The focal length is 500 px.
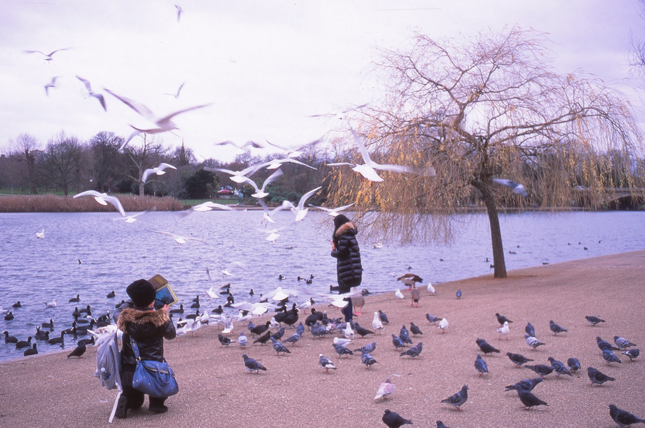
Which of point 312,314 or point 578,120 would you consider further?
point 578,120

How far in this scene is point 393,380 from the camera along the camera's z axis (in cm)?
583

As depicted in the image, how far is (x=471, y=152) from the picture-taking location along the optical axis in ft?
44.5

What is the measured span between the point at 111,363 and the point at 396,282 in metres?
14.6

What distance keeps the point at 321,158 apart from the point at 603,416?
11.5 meters

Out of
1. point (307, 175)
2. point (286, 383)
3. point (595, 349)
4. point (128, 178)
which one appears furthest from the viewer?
point (128, 178)

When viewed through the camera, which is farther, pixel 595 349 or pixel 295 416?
pixel 595 349

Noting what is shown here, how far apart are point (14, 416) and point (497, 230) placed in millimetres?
12482

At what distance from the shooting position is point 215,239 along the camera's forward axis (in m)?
37.1

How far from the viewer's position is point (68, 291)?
1750 centimetres

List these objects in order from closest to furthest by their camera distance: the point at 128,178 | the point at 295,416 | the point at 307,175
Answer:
1. the point at 295,416
2. the point at 307,175
3. the point at 128,178

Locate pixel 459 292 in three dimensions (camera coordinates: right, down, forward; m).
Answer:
(3.31, 1.90, 12.16)

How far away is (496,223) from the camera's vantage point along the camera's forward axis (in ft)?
47.2

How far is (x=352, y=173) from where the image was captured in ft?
48.0

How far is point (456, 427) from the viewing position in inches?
174

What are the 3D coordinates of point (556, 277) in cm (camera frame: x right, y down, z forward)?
(672, 182, 1444)

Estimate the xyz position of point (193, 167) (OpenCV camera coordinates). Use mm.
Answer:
(-4491, -1626, 17500)

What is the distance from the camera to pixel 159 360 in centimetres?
477

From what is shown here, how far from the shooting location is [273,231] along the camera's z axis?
24.9ft

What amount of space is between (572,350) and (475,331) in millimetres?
1707

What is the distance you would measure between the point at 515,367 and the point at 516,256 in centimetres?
2305

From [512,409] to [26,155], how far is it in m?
37.2

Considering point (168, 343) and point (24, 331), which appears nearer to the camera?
point (168, 343)
